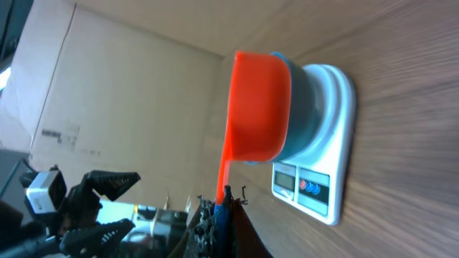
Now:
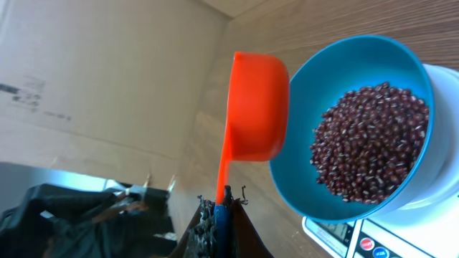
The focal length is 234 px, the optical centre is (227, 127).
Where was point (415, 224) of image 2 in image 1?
[319, 160]
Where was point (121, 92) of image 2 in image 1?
[140, 127]
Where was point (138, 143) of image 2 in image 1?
[157, 170]
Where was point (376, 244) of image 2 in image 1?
[307, 182]
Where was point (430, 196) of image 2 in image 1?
[319, 138]
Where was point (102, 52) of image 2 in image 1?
[123, 97]
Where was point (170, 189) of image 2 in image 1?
[187, 210]
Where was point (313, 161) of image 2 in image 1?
hidden
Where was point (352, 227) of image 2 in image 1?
[294, 177]
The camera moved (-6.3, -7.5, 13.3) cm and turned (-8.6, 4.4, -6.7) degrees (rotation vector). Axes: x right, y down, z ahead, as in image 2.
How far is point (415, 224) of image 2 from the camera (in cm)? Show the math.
Same point in image 1: (319, 160)
Lens distortion: small
With the camera's turn undone = (319, 160) rotated by (8.6, -4.4, 6.7) degrees = (296, 133)
Disparity in x = 296 - 415 = -119 px
Pixels from centre = 296 - 227 = 69 px
Depth = (focal length * move right - pixels from centre * move ahead) / disparity = (234 * (-6.3) - 69 * 13.3) / (-119) = (-1474.2 - 917.7) / (-119) = -2391.9 / (-119) = 20.1 cm
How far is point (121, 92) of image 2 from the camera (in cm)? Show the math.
Same point in image 1: (140, 127)
Lens distortion: small
With the camera's turn undone = (140, 127) rotated by (8.6, -4.4, 6.7) degrees = (120, 79)
Disparity in y = 79 - 92 = -13 px
Pixels from centre = 79 - 127 = -48 px
Depth = (focal length * move down - pixels from centre * move ahead) / disparity = (234 * (-7.5) - (-48) * 13.3) / (-13) = (-1755 - (-638.4)) / (-13) = -1116.6 / (-13) = 85.9 cm
